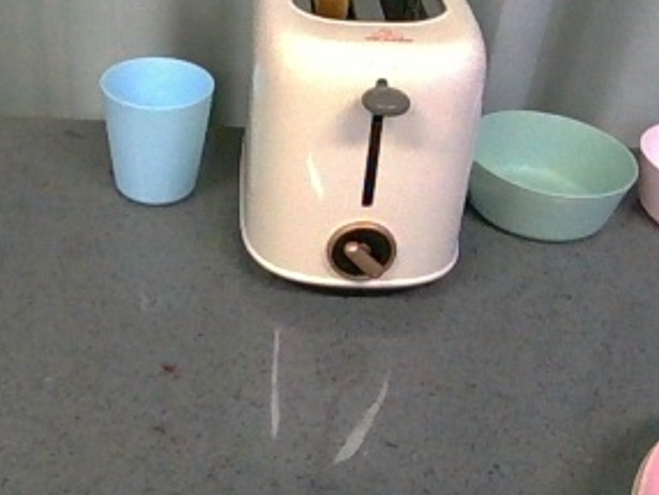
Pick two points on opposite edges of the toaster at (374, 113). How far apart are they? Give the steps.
Physical span ≈ 12.8 cm
Edges: (251, 104), (478, 121)
Span in pixels = √((478 − 251)² + (121 − 104)²) = 228 px
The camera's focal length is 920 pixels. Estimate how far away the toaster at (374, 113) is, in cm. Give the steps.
Depth = focal length × physical span ÷ span in pixels = 920 × 12.8 ÷ 228 = 51.6 cm
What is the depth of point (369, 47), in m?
0.49
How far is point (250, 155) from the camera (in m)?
0.56
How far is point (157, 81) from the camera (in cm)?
67.7
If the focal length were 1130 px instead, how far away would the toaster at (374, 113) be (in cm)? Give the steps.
Depth = focal length × physical span ÷ span in pixels = 1130 × 12.8 ÷ 228 = 63.4 cm
